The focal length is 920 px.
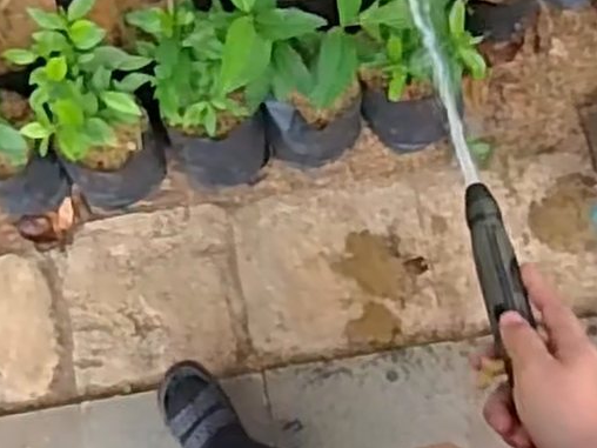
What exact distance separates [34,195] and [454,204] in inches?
28.00

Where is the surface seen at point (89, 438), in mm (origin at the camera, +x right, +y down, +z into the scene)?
(-337, 346, 1457)

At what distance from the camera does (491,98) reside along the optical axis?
1.609 metres

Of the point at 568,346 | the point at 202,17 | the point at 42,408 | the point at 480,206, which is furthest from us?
the point at 42,408

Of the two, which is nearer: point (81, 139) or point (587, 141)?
point (81, 139)

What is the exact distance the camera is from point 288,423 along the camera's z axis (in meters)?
1.436

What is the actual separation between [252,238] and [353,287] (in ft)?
0.620

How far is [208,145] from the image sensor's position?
60.19 inches

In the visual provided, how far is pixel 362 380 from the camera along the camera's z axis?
1480 millimetres

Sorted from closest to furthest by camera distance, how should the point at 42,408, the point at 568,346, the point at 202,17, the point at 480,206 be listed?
the point at 568,346
the point at 480,206
the point at 202,17
the point at 42,408

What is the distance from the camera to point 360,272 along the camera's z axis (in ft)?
5.060

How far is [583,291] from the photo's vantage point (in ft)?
4.920

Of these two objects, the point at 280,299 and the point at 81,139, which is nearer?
the point at 81,139

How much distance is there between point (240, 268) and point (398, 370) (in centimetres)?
31.1

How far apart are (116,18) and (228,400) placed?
2.074 ft

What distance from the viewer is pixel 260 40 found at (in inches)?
50.73

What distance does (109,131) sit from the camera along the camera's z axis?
1.394 m

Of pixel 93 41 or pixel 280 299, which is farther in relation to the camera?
pixel 280 299

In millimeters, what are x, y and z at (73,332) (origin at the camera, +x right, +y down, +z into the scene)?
(-384, 184, 1543)

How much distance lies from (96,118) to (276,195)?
0.366 meters

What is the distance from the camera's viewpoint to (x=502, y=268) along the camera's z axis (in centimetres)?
59.0

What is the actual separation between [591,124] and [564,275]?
0.268m

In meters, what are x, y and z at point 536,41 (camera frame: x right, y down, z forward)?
(0.408, -0.312, 1.635)
